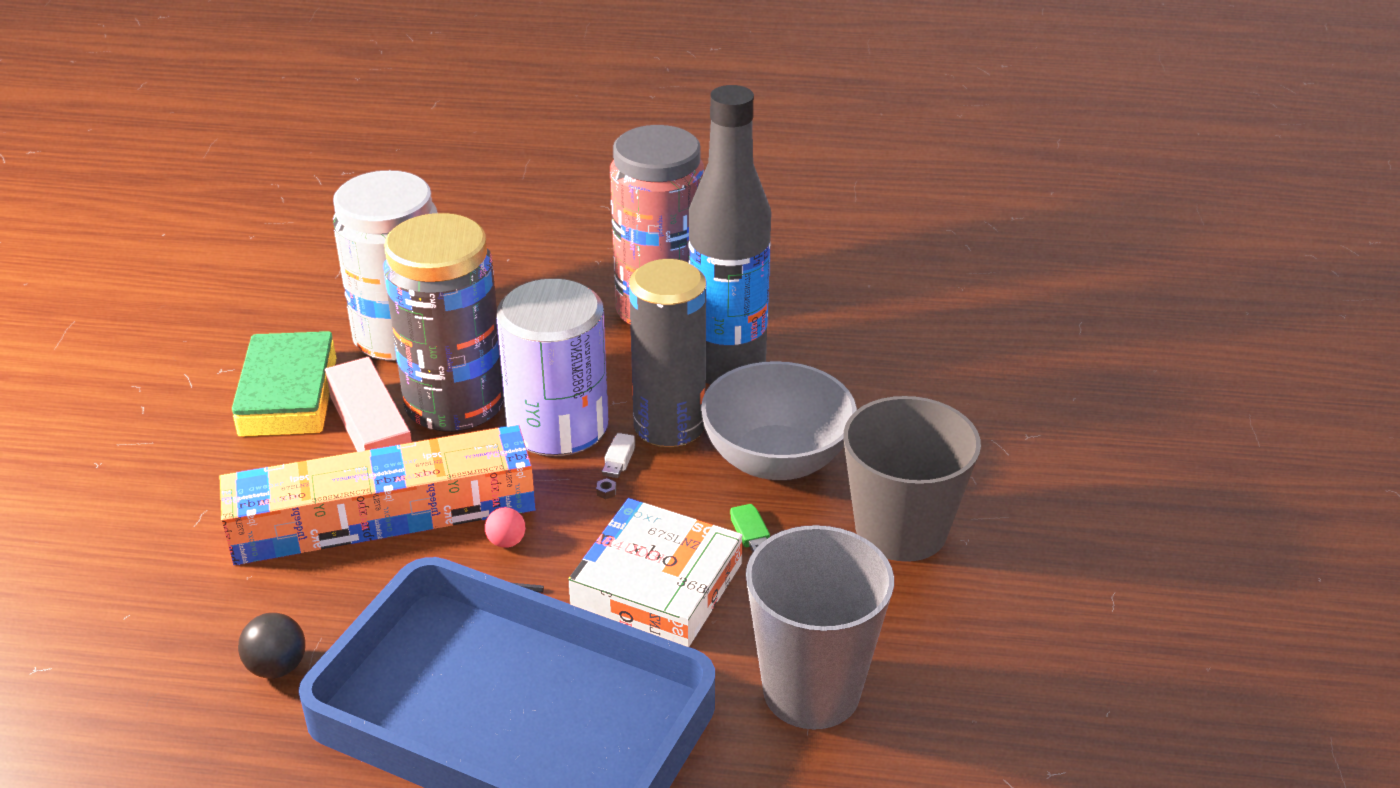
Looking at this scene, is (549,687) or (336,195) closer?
(549,687)

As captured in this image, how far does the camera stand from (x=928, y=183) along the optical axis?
1.412 meters

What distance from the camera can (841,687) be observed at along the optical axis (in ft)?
2.888

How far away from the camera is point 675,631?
3.122ft

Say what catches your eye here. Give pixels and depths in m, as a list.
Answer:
- bowl (777, 418): 1.125 m
- can (554, 365): 1.048 m

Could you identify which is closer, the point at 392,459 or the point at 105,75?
the point at 392,459

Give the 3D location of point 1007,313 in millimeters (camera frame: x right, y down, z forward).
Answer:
(251, -66, 1247)

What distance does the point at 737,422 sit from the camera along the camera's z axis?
3.662ft

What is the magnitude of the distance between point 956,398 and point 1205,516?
0.666 ft

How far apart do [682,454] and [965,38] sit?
76.2 centimetres

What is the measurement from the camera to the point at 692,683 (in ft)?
3.032

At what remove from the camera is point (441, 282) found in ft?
3.422

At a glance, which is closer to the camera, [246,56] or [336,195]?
[336,195]

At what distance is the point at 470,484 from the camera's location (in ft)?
3.369

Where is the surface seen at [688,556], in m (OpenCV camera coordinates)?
(-0.007, 0.105, 0.982)

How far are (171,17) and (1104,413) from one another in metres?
1.133

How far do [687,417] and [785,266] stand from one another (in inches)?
10.09

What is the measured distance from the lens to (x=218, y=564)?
3.329ft
